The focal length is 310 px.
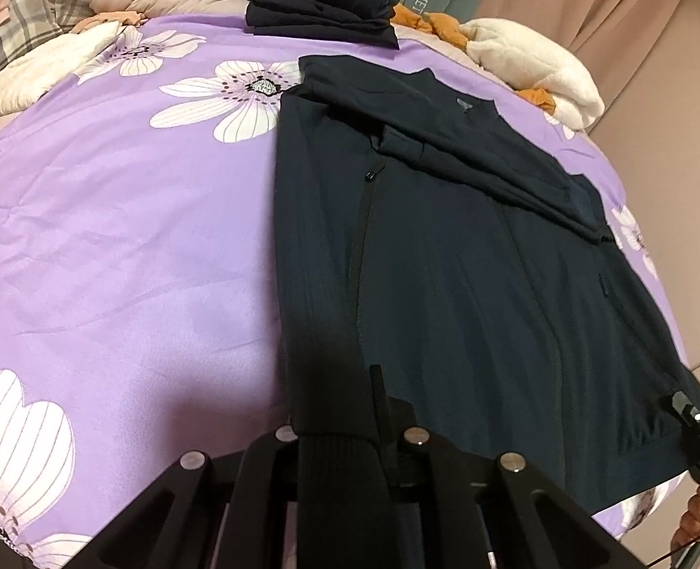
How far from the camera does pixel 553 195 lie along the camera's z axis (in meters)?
0.342

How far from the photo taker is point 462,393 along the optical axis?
16.7 cm

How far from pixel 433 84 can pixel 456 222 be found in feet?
1.237

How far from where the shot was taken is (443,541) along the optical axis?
1.65 inches

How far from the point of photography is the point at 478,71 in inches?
21.69

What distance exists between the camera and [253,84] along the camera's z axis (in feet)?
1.011

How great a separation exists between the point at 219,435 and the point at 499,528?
120 millimetres

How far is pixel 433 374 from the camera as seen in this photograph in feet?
0.553

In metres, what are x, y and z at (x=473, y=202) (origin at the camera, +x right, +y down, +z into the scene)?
(0.122, -0.083, 0.287)

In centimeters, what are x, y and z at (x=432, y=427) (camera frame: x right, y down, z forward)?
(4.3, 7.5, 15.0)

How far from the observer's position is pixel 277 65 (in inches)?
14.00

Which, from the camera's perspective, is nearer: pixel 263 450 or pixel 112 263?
pixel 263 450

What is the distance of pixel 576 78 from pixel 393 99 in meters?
0.687

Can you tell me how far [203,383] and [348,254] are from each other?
114 mm

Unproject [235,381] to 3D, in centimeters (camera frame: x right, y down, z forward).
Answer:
(-5.6, 4.7, 13.9)

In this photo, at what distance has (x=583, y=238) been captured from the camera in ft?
1.148

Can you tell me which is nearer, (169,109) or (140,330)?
(140,330)

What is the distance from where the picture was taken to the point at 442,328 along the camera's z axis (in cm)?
18.8

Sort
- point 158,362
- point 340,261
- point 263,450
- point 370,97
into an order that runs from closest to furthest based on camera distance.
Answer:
point 263,450 < point 158,362 < point 340,261 < point 370,97

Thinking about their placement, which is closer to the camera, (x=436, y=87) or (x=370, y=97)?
(x=370, y=97)

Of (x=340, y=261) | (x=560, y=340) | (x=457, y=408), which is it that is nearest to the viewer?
(x=457, y=408)

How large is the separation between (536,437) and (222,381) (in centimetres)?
19.7

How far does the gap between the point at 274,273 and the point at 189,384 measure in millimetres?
80
